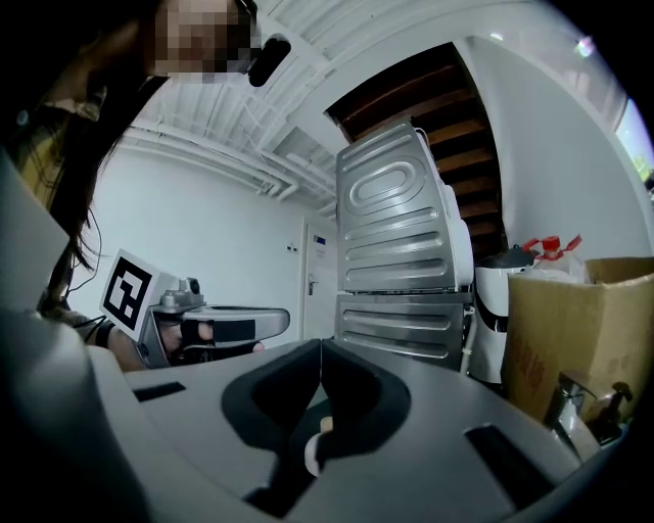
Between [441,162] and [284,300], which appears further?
[284,300]

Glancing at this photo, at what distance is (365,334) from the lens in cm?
56.1

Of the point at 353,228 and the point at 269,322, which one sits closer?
the point at 269,322

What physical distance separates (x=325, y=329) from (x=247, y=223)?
1.965 m

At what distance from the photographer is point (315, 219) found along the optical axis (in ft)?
8.410

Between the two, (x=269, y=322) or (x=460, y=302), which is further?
(x=460, y=302)

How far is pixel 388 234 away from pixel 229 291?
1.683m

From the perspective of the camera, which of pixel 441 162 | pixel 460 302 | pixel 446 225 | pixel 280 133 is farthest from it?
pixel 280 133

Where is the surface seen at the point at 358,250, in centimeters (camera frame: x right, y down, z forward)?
(14.3, -6.2, 63.8)

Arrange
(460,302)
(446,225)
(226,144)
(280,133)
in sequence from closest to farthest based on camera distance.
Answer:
(460,302) < (446,225) < (280,133) < (226,144)

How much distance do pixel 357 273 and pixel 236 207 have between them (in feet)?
5.780

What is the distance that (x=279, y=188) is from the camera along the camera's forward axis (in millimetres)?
1874

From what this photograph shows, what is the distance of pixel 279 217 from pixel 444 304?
2.129 metres

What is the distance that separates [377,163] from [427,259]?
1.585 ft

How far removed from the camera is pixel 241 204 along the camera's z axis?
1.724 metres

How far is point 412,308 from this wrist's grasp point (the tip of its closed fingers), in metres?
0.470

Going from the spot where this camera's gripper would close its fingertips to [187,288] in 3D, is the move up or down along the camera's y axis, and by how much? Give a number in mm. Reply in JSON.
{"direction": "up", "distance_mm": 27}

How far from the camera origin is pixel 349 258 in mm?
661

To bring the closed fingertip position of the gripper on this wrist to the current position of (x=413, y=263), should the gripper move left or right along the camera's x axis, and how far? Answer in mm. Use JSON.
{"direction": "right", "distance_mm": 307}

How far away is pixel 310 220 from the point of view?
8.145ft

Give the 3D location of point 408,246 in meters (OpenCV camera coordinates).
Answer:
(0.292, -0.065, 0.496)

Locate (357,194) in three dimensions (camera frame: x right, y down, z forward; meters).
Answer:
(0.154, -0.330, 0.673)

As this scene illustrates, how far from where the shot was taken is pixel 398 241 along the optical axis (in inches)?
20.63

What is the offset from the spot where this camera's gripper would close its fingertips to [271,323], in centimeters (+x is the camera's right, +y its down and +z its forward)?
(-4.6, 0.5, 3.8)

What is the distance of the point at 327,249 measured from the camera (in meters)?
2.665

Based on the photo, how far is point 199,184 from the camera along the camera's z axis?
1.360 meters

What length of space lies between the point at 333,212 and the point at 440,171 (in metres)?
1.821
